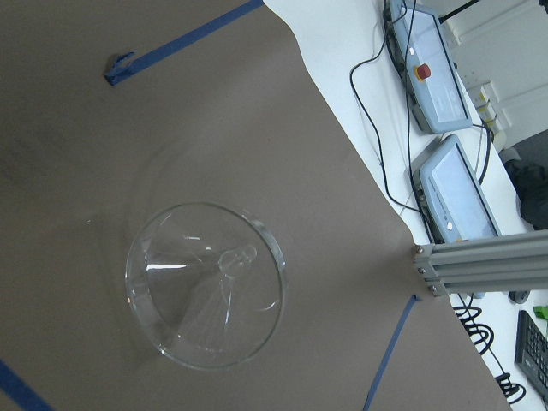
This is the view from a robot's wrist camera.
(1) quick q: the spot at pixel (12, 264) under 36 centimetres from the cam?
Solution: Yes
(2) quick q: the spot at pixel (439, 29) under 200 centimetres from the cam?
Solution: Yes
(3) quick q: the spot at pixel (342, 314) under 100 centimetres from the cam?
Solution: Yes
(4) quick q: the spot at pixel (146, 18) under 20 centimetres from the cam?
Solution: No
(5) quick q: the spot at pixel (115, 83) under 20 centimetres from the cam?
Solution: No
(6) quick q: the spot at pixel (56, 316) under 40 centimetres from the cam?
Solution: Yes
